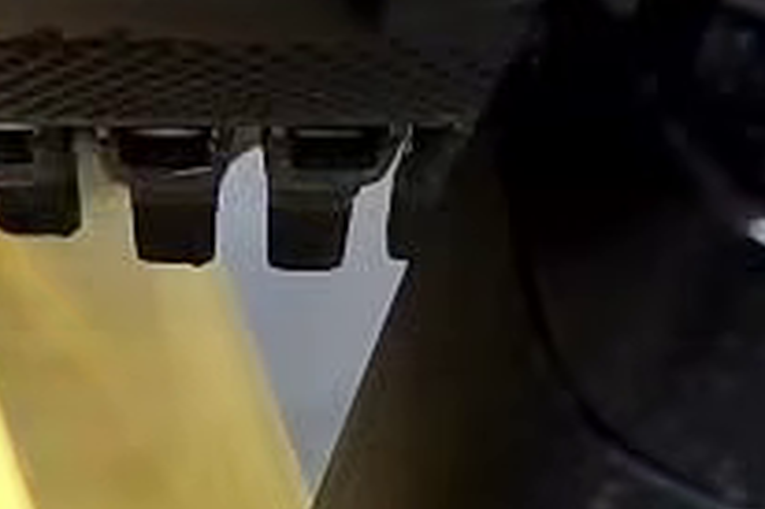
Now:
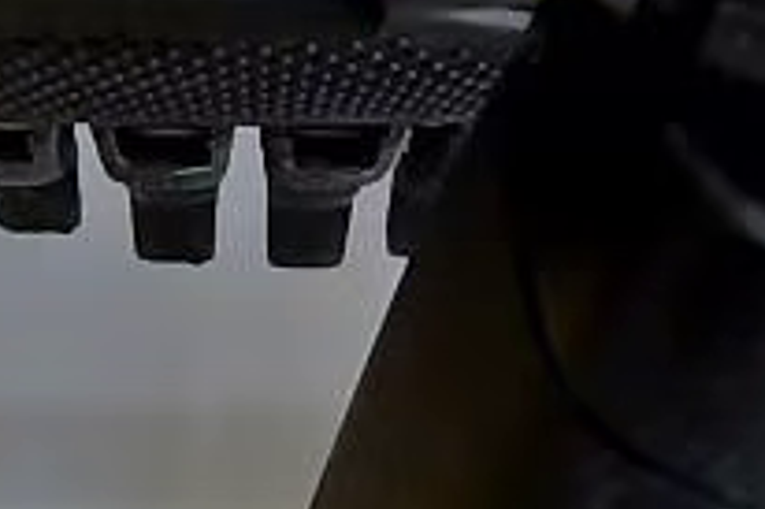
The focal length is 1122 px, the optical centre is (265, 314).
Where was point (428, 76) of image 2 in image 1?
on the gripper
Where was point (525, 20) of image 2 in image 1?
on the gripper
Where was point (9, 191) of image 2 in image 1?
on the gripper
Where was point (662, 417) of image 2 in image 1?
on the gripper
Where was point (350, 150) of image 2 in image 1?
on the gripper
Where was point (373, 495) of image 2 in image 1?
on the gripper
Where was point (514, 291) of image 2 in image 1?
on the gripper
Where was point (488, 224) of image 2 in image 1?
on the gripper
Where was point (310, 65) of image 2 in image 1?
on the gripper
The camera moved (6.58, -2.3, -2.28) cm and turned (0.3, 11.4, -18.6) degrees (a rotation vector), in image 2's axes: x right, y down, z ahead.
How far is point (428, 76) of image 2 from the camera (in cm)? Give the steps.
In image 1: it moves with the camera, so can't triangulate
Depth ~ 7.4 cm
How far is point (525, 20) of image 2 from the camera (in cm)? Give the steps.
In image 1: it moves with the camera, so can't triangulate
Depth ~ 6.1 cm
